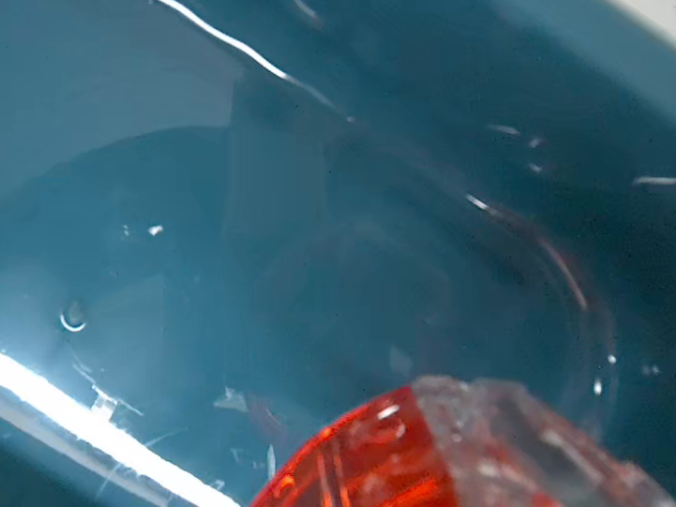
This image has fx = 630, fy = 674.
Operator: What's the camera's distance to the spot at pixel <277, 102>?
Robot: 12.7 cm
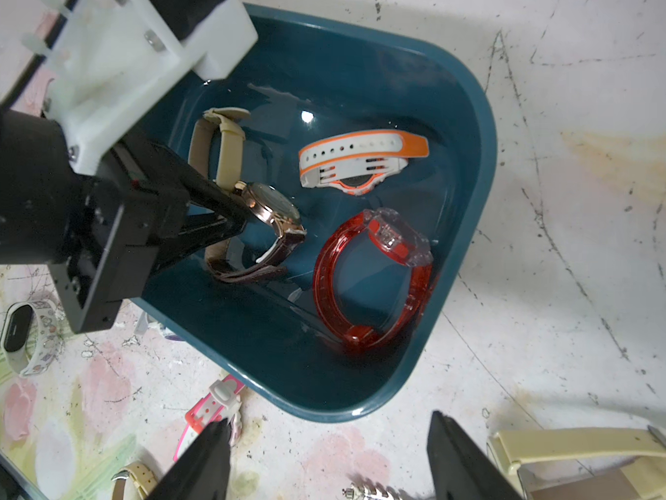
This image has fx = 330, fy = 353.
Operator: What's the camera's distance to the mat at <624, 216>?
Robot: 16.7 cm
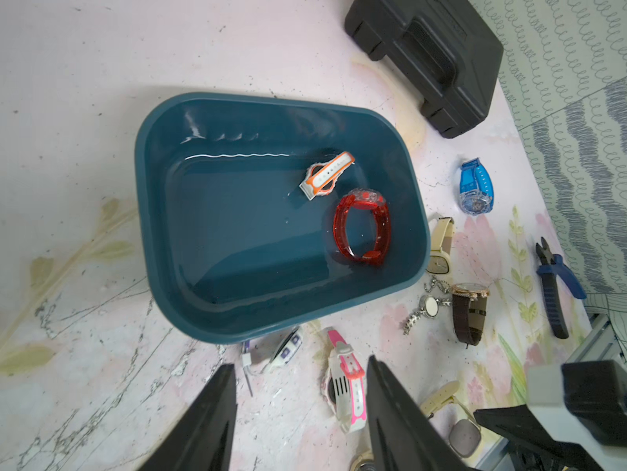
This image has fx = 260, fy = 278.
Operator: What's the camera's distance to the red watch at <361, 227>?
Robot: 30.7 cm
